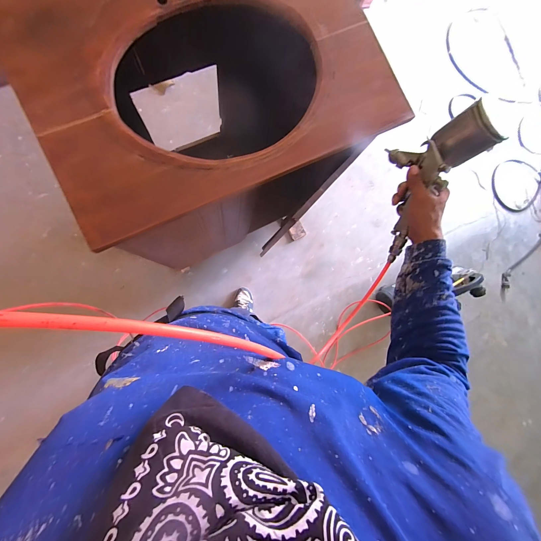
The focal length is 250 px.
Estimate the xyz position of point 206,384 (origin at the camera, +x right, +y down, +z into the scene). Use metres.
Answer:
(-0.059, 0.105, 0.229)

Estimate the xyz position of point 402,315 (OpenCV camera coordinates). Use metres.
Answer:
(0.230, 0.079, 0.434)

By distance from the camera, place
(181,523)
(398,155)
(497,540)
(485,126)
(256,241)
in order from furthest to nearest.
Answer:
(256,241)
(398,155)
(485,126)
(497,540)
(181,523)

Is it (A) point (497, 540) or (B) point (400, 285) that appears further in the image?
(B) point (400, 285)

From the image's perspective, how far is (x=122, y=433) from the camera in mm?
177

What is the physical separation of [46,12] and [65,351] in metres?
1.560

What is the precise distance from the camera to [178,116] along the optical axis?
1.500 meters

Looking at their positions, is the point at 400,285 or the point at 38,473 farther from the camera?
the point at 400,285

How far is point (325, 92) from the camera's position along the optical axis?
0.609 m

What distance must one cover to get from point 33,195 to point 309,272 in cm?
167.3

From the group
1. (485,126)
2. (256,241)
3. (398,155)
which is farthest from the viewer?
(256,241)

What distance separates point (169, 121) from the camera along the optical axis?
148.2 centimetres

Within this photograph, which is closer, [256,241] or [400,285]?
[400,285]

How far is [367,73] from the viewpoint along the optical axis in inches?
25.13

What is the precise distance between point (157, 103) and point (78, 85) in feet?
4.111

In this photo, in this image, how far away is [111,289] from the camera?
4.590ft

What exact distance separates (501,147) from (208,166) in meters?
2.517

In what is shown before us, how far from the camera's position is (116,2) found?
55.7 centimetres

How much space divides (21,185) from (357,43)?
1.817 m

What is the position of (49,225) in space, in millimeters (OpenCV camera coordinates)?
(-1263, -255, 1426)

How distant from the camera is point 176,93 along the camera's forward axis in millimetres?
1585

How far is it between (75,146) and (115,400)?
54.4cm

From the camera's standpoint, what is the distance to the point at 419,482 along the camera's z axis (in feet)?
0.574
